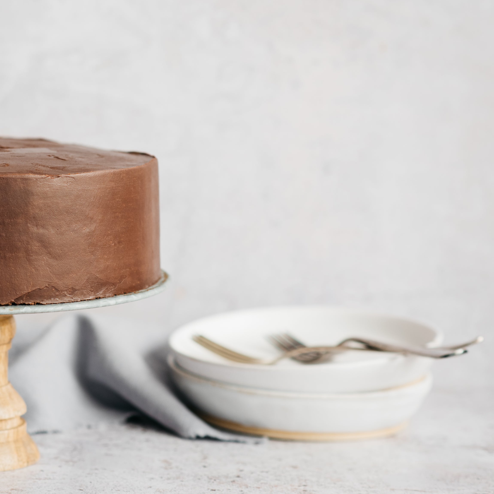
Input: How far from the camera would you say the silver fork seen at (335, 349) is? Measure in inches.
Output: about 35.2 in
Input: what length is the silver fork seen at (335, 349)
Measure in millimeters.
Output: about 189 mm
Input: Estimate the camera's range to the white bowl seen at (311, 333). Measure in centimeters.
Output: about 97.5 cm
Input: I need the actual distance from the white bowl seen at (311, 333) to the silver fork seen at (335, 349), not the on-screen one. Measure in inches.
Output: about 3.2 in
